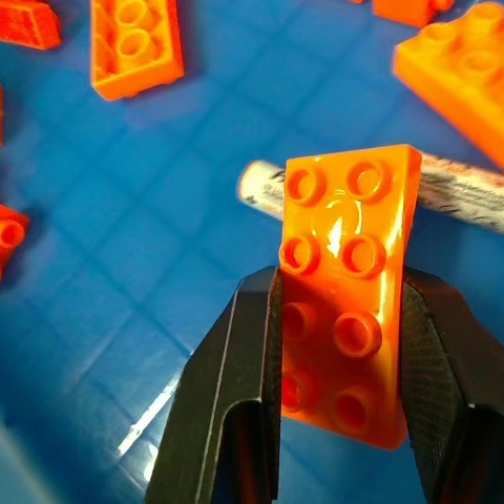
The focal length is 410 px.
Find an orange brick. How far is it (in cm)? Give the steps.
Pixel: (351, 200)
Endpoints: (338, 431), (353, 151)
Span in the image = √((353 − 338)² + (431 − 151)²) = 280 px
Actual span ≈ 6.0 cm
Depth = focal length × actual span / span in the image = 410 × 6.0 / 280 = 8.8 cm
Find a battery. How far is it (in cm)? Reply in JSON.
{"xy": [474, 194], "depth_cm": 10.2}
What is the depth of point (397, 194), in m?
0.09
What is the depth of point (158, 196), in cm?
13.4
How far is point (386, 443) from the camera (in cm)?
8.0
